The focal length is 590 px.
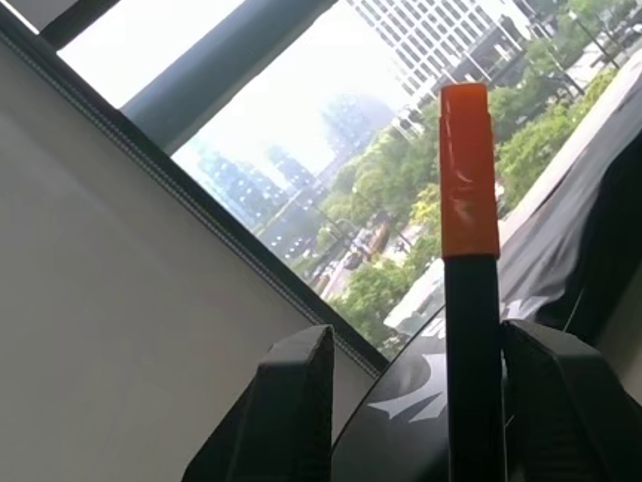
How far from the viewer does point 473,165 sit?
0.11 meters

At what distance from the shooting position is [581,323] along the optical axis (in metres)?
0.27

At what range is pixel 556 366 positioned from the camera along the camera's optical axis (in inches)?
2.98

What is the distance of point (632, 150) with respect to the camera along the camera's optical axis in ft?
1.03

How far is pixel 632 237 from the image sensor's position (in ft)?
0.98

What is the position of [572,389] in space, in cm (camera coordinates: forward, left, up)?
(7.0, -3.2, -1.9)

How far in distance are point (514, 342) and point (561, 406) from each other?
0.94 inches

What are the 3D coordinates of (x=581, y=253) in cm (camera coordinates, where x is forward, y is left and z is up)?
(27.8, -12.7, -0.6)

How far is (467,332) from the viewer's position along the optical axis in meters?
0.10

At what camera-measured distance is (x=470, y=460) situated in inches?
3.68

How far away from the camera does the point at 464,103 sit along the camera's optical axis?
114 mm

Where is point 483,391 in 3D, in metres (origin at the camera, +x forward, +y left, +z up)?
(0.095, -0.027, -0.025)

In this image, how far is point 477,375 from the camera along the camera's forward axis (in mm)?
95
